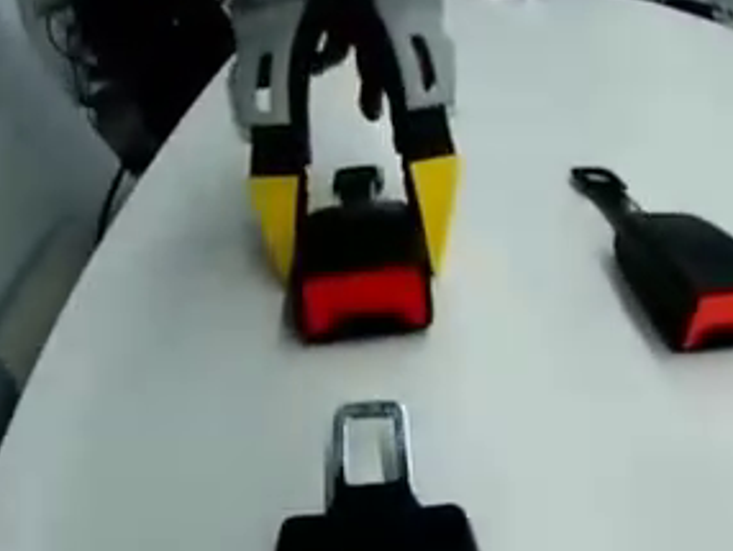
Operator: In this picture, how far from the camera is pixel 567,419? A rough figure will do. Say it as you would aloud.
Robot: Sixteen centimetres.
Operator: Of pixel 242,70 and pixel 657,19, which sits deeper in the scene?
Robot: Pixel 657,19.
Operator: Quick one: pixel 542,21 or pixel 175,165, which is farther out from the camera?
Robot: Pixel 542,21.
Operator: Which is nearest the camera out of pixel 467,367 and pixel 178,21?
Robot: Pixel 467,367.
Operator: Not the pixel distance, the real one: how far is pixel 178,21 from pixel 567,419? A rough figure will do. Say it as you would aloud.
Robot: One hundred twelve centimetres.
